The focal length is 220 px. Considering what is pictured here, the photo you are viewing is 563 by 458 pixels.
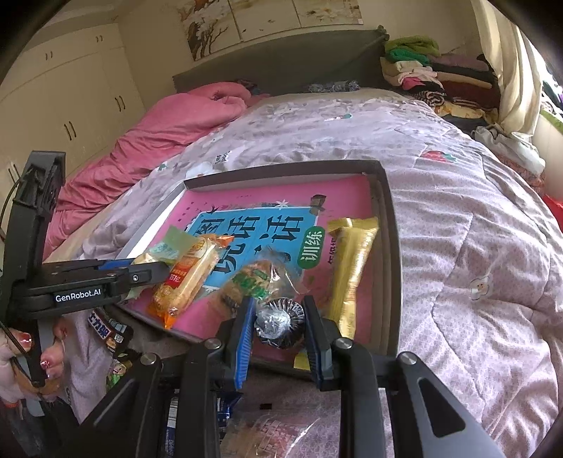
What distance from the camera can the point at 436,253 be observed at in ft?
0.493

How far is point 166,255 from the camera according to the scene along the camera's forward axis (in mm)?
194

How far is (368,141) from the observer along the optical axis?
368mm

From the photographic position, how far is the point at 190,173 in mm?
410

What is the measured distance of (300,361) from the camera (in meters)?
0.109

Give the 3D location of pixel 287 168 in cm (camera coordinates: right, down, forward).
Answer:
(1.1, -10.1, 26.8)

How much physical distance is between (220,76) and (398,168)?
219.1cm

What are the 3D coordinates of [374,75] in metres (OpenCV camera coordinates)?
(0.787, -1.410, 1.236)

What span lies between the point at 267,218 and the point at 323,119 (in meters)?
0.495

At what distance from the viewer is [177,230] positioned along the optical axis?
0.212m

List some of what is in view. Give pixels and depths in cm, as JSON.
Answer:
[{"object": "grey box lid", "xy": [391, 247], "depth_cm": 14.0}, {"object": "green label", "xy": [252, 282], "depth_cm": 14.4}, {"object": "gold bar", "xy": [352, 268], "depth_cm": 12.5}, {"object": "orange-wrapped cake", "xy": [190, 278], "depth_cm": 16.8}, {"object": "small dark foil-wrapped sweet", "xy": [280, 321], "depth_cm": 9.8}, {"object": "pink blanket", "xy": [169, 130], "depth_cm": 62.3}]

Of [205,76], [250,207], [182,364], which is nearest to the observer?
[182,364]

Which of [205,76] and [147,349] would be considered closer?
[147,349]

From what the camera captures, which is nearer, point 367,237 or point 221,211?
point 367,237

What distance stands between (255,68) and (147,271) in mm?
2122

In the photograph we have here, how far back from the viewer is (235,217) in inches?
10.09

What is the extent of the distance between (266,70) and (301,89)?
15.10 inches

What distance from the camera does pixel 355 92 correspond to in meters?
1.126
